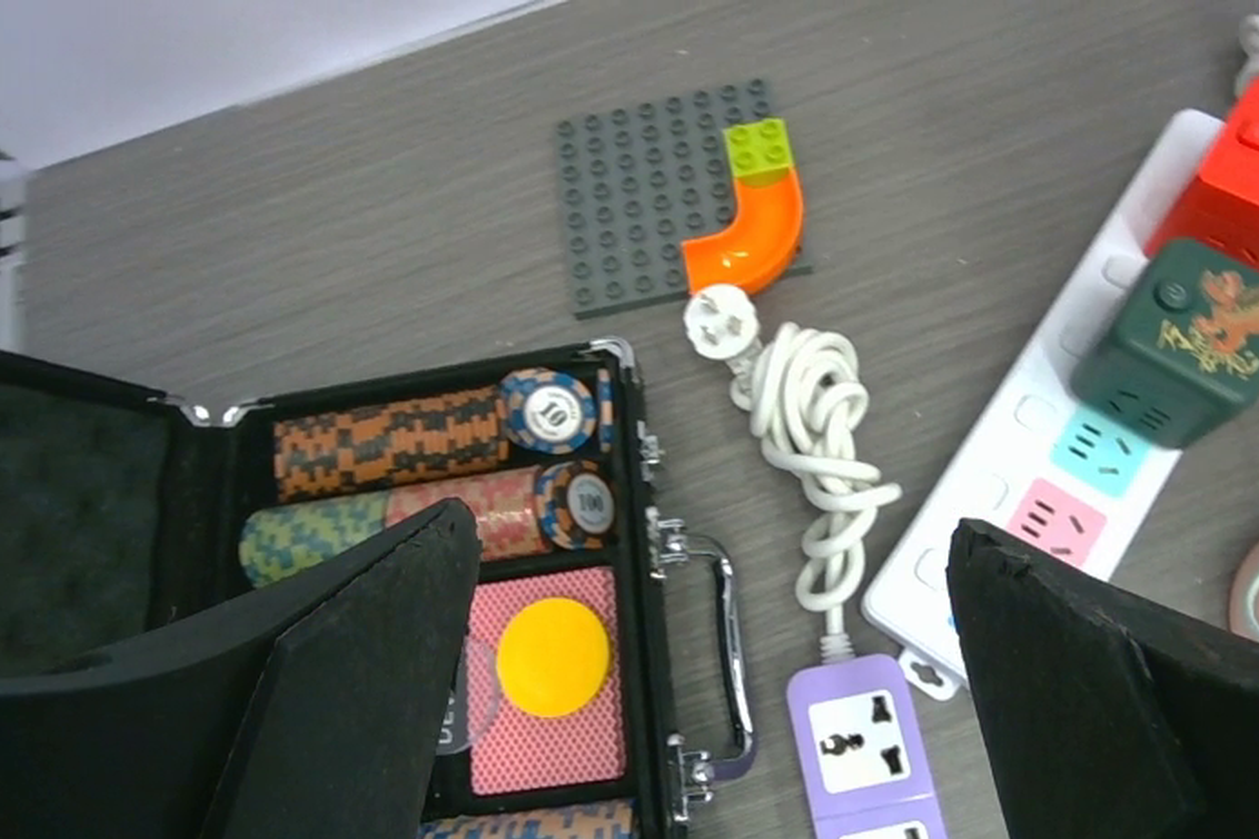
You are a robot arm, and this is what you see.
Operator: Plotting raw top-origin pixel (x, y) centers on a standard y-up chart, which point sits nearer the chart's top, the long white power strip at <1050, 493> or the purple power strip at <858, 745>?
Robot: The purple power strip
Operator: Which should a helper touch first if told to work through the objects from right to left in this photo, the green cube adapter at <1187, 347> or the white plug at <720, 325>?
Robot: The green cube adapter
Operator: If paint floods the photo upward from the bottom, does the purple power strip at <858, 745> stay clear of it longer than the long white power strip at <1050, 493>?
Robot: No
Operator: Pulling the green cube adapter at <1187, 347> to centre it in the picture: is the trailing edge its left or right side?
Robot: Right
Operator: A vertical partition drawn in the image halfway between the white plug at <720, 325> and the long white power strip at <1050, 493> splits the picture in two. Which part holds the long white power strip at <1050, 493>: left or right?
Robot: Right
Operator: Would a person facing the camera see the purple power strip at <858, 745> to the left of the long white power strip at <1050, 493>?
Robot: No
